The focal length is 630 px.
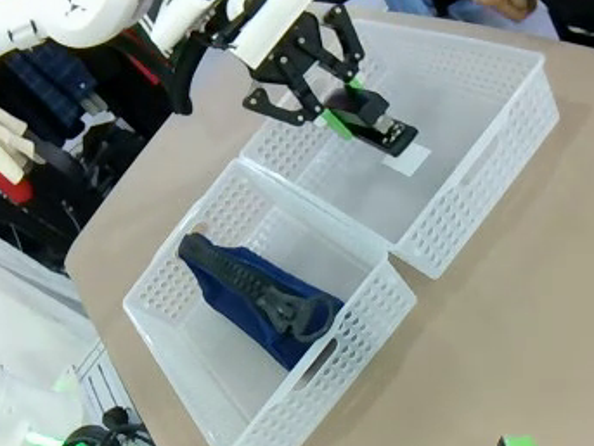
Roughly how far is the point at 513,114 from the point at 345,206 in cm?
22.1

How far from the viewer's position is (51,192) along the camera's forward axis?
2724mm

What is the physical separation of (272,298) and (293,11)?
262 mm

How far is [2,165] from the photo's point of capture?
1.96 meters

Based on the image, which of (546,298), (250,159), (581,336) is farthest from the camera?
(250,159)

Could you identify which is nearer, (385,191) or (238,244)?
(385,191)

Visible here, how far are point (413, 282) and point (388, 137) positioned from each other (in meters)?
0.13

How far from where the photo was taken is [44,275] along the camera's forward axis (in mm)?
2426

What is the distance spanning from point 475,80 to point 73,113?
5.488 ft

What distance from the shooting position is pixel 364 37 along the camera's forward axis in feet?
2.37

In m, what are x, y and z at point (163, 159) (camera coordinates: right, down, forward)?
(-0.217, -0.105, 1.009)

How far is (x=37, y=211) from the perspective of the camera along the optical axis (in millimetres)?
2536

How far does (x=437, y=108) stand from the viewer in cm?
64.9

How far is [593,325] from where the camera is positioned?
0.41 meters

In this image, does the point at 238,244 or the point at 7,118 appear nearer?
the point at 238,244

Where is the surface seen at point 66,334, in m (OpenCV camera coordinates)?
(-0.830, 0.389, 2.132)

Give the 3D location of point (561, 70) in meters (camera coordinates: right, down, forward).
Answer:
(0.258, -0.155, 0.569)

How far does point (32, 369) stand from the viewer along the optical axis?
205.0 centimetres

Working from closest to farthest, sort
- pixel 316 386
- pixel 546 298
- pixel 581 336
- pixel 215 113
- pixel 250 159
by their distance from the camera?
pixel 581 336 → pixel 546 298 → pixel 316 386 → pixel 250 159 → pixel 215 113

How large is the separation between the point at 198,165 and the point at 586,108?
0.57 metres

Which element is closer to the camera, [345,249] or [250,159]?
[345,249]

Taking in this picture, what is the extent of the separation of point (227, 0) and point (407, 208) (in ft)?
0.84

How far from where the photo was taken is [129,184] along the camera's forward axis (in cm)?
104.3
